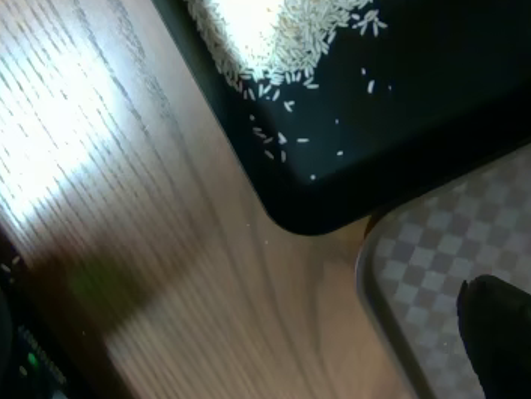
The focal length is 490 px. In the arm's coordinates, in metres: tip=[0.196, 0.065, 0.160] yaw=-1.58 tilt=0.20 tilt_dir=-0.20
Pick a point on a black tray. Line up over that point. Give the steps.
Black tray: at (506, 53)
Where the gripper would land: (217, 122)
Gap right in the image ≈ 0.151 m
Gap up in the image ≈ 0.033 m
Image right, in the arm's axes = (cos(yaw), sin(yaw)) = (cos(-1.58), sin(-1.58)) = (-0.009, -1.000)
Image up, in the arm's axes = (-sin(yaw), cos(yaw)) = (1.000, -0.009)
Move = gap right * image right + gap up * image up = 0.151 * (-0.009, -1.000) + 0.033 * (1.000, -0.009) = (0.032, -0.151) m
New position = tip + move = (0.196, 0.065) + (0.032, -0.151) = (0.228, -0.086) m
Length of the move = sqrt(0.032^2 + (-0.151)^2) = 0.154 m
Lined up before moving (within 0.02 m)? 0.154 >= 0.02, so no
